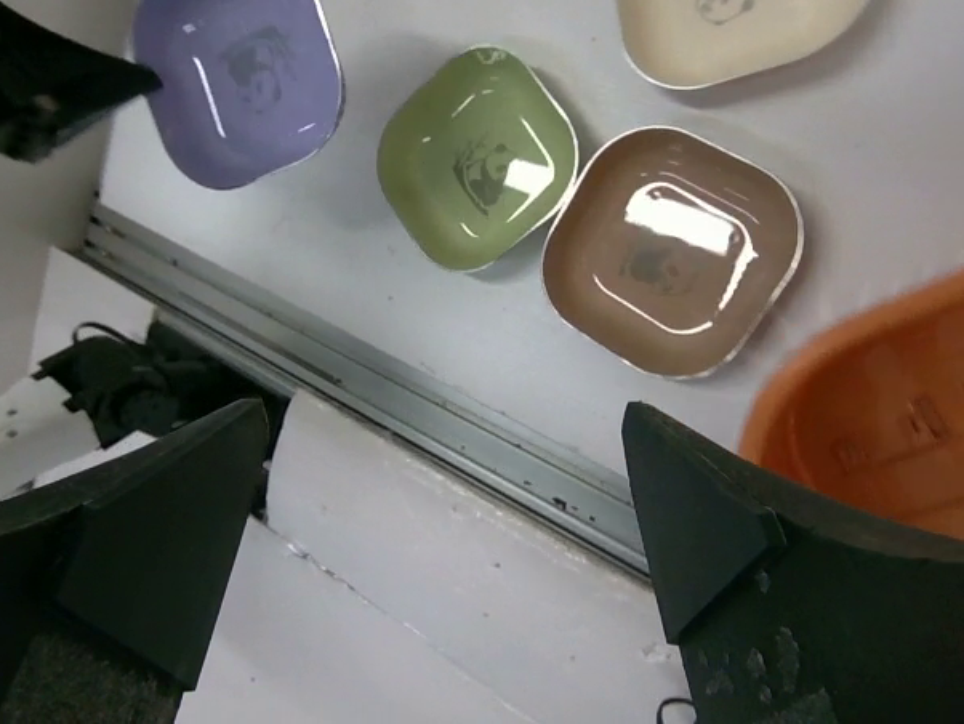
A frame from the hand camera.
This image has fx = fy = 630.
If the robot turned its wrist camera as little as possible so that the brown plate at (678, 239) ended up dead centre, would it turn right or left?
right

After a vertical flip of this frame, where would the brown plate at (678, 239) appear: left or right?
right

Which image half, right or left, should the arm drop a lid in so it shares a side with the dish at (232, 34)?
left

